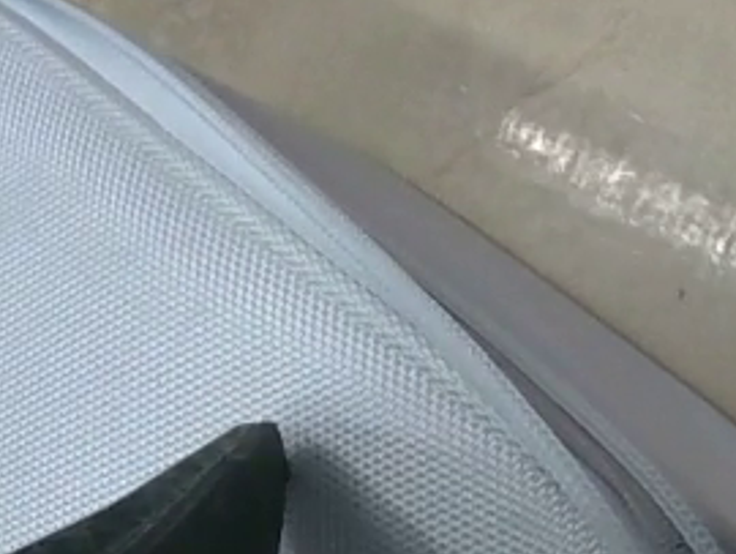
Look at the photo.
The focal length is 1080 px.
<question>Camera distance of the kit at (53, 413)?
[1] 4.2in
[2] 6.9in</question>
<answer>2</answer>
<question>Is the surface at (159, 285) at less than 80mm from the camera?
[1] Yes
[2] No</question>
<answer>2</answer>
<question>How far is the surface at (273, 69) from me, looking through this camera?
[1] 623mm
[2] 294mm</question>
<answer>2</answer>
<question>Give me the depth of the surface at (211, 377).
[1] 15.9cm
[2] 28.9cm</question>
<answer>1</answer>
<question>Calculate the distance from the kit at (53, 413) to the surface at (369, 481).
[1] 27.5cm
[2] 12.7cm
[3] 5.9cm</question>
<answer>3</answer>
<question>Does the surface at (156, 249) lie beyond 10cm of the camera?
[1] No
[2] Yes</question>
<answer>2</answer>
